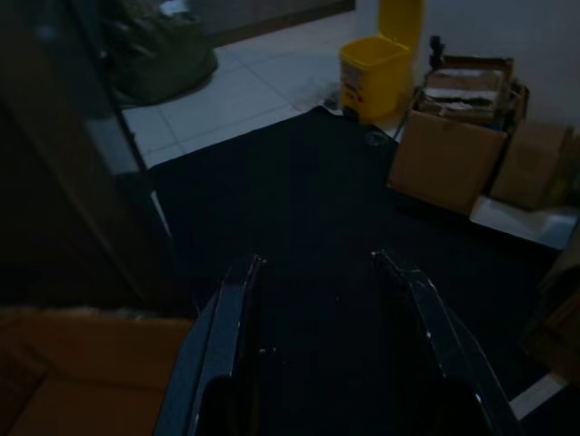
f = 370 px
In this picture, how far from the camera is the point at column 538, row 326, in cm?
~75.5 cm.
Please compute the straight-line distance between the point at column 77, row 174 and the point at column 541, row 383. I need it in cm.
~95.6 cm.
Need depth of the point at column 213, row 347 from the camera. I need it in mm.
~72 mm.
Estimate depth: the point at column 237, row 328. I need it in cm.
~7.5 cm.
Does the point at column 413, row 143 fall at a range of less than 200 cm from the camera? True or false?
True.
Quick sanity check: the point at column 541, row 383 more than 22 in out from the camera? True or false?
True.
